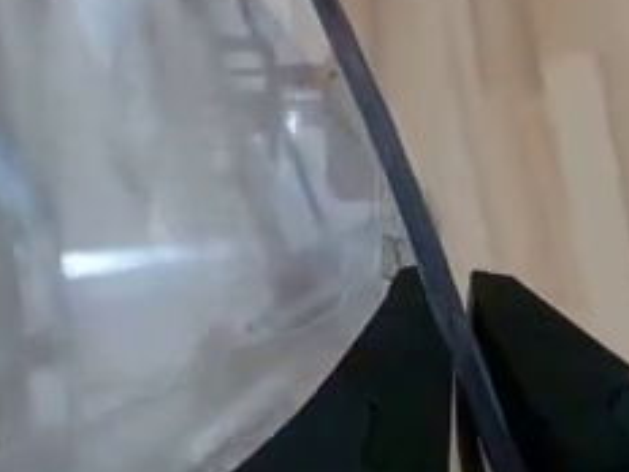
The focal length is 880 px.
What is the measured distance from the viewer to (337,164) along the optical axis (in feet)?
1.029

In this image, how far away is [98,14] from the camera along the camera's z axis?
336 millimetres

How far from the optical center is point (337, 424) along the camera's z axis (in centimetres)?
6.8

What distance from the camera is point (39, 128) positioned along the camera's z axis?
1.107 feet

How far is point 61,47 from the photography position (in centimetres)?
33.8

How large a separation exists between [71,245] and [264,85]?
0.305ft

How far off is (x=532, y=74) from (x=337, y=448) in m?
0.310

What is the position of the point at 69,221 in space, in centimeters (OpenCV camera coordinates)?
(-9.0, -0.6, 33.5)

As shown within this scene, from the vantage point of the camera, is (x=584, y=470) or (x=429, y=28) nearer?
(x=584, y=470)

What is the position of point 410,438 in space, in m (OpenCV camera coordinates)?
(0.007, 0.015, 0.066)

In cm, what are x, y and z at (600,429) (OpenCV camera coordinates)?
(2.2, 1.4, 6.6)

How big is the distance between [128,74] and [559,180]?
173 mm

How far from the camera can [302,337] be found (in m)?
0.319

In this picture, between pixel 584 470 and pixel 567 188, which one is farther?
pixel 567 188

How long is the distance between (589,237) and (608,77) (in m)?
0.067

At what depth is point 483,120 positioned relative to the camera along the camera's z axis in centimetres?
34.9

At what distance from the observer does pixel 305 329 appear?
0.318 meters

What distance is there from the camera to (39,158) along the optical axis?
33.7 centimetres

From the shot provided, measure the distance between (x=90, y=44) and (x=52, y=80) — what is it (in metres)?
0.020

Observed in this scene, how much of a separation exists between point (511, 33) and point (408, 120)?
2.23 inches
